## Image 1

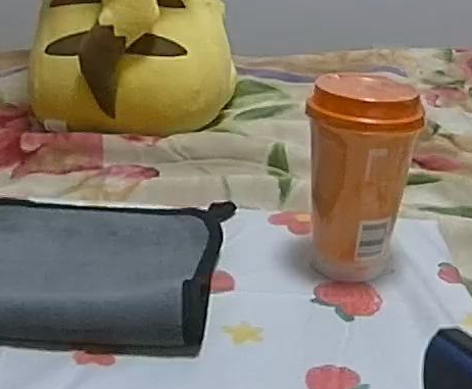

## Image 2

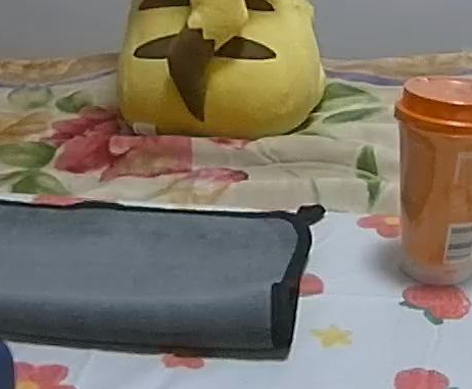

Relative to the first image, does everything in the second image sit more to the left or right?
Right
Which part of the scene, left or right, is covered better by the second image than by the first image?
Left
